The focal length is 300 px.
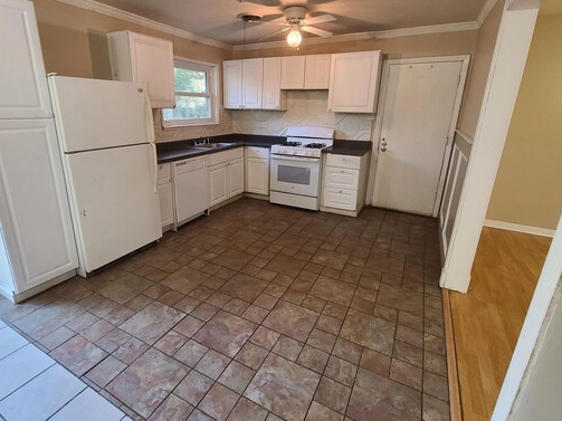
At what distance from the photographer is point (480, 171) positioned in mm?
2200

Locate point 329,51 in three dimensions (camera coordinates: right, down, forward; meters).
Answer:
(0.66, -2.23, 4.05)

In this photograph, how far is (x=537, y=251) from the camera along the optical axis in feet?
10.5

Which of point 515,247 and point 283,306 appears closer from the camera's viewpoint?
point 283,306

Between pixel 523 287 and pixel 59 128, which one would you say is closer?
pixel 59 128

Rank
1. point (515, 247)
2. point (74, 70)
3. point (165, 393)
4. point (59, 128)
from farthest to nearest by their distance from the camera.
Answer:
point (515, 247), point (74, 70), point (59, 128), point (165, 393)

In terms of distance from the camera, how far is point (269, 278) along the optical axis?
8.39 ft

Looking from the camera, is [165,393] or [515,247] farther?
[515,247]

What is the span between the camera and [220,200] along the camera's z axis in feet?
13.2

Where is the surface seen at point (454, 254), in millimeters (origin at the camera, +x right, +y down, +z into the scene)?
(1350, 330, 2452)

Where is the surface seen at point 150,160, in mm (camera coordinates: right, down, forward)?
(-1252, -485, 2701)

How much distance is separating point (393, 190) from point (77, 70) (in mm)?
3980

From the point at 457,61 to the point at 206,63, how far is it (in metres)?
3.22

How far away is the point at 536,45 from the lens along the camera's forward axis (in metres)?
3.07

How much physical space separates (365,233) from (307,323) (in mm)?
1700

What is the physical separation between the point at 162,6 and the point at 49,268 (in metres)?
2.57

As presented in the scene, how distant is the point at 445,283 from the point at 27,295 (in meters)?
3.24

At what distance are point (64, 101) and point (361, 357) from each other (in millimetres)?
2612

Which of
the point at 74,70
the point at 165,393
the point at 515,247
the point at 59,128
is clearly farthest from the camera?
the point at 515,247

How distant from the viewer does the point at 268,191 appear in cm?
442

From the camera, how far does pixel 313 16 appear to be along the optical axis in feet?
9.59

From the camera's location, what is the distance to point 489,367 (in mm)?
1818

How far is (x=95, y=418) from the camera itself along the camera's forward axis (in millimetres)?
1407
